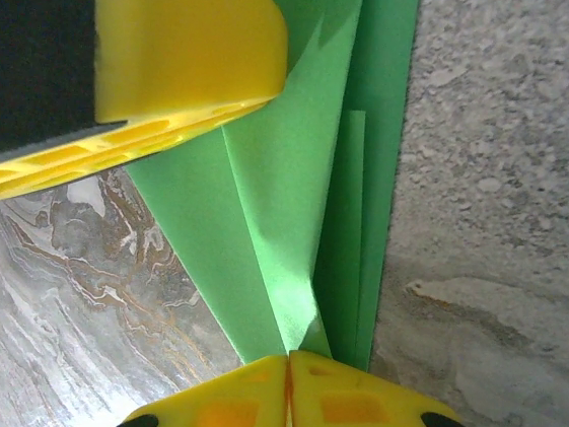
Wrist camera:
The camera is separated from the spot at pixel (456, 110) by 7 cm.
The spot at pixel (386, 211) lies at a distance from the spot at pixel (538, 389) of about 4 cm.
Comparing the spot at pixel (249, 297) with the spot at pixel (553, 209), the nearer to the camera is the spot at pixel (553, 209).
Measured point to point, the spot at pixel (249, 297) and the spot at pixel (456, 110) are 6 cm apart.
